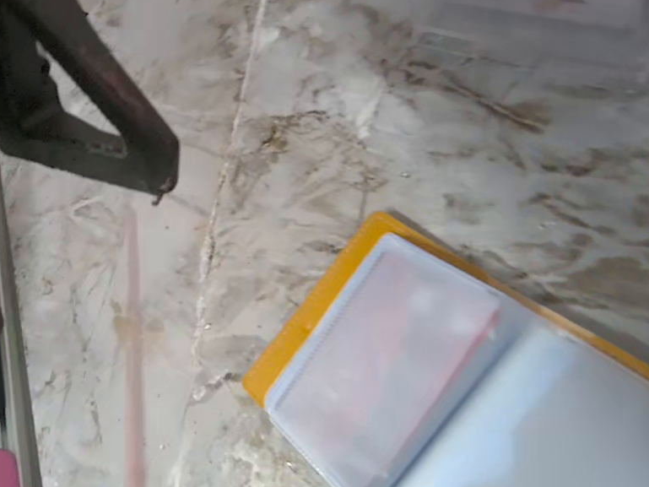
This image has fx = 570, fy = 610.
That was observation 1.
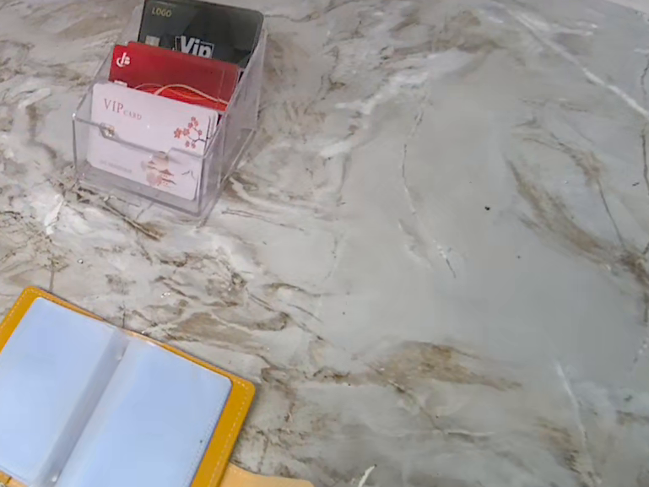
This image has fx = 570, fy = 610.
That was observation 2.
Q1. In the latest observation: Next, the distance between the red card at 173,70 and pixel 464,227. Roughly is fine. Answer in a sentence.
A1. Measured point to point, the red card at 173,70 and pixel 464,227 are 20 cm apart.

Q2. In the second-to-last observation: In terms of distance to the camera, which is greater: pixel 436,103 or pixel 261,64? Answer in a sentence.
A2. Out of pixel 436,103 and pixel 261,64, the one further from the camera is pixel 261,64.

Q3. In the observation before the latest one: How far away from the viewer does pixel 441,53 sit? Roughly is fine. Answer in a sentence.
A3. The distance from the camera to pixel 441,53 comes out to 32 cm.

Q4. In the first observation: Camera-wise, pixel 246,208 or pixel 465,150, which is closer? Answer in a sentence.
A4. Of pixel 246,208 and pixel 465,150, nearest the camera position is pixel 465,150.

